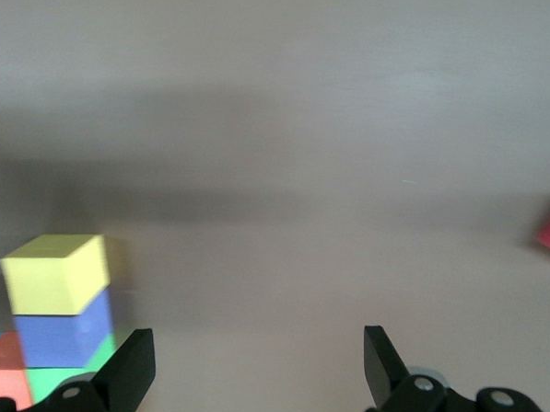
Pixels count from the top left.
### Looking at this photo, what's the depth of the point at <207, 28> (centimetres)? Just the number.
32.1

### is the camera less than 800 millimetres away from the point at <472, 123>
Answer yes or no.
yes

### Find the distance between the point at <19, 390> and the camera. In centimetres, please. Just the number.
38.6

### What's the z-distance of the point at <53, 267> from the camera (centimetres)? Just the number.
33.4

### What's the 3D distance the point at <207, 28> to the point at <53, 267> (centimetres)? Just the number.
26.1

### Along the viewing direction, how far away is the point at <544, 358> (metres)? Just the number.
0.417

